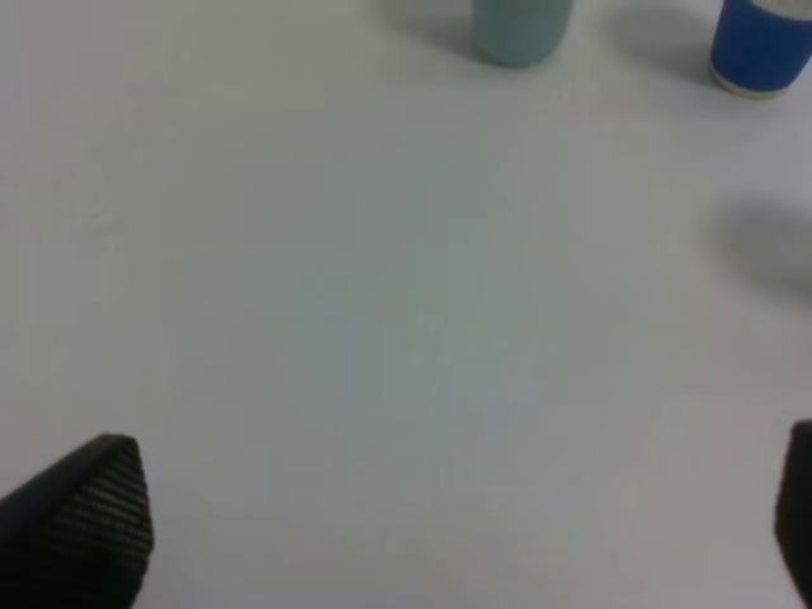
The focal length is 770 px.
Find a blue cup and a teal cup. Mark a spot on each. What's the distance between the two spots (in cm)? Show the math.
Blue cup: at (764, 48), depth ~ 41.2 cm
Teal cup: at (519, 28), depth ~ 43.8 cm
Difference across the image ~ 12.7 cm
Depth difference = 43.8 - 41.2 = 2.6 cm
Straight-line distance = sqrt(difference across the image**2 + depth difference**2) = sqrt(12.7**2 + 2.6**2) = 13.0 cm
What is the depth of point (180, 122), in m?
0.444
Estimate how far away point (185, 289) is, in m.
0.365
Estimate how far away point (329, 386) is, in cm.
33.0
